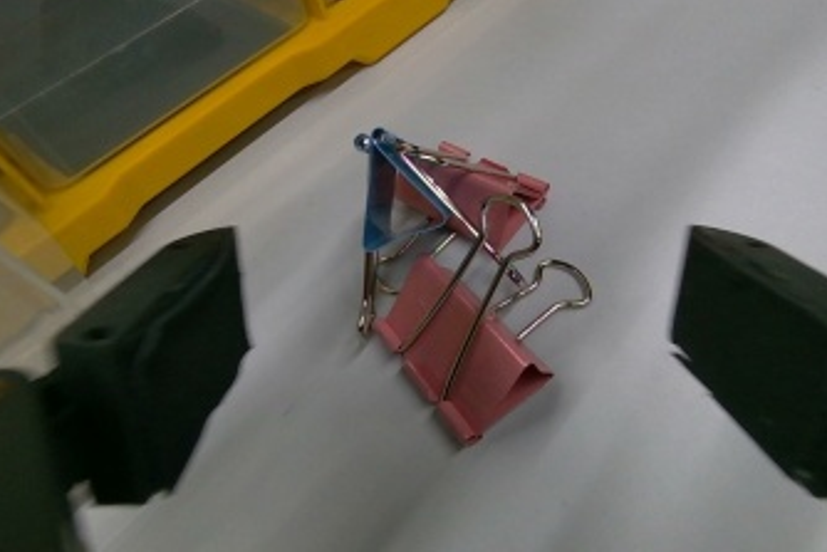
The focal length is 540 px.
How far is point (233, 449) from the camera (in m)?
0.140
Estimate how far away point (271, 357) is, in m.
0.155
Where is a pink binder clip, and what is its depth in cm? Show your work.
Position in the image: (474, 372)
Edges: (447, 269), (543, 383)
Apparent size = sqrt((543 - 447)^2 + (383 - 269)^2) = 149 px
Actual size ≈ 3.7 cm
Depth = focal length * actual size / apparent size = 540 * 3.7 / 149 = 13.4 cm
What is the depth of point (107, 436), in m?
0.065
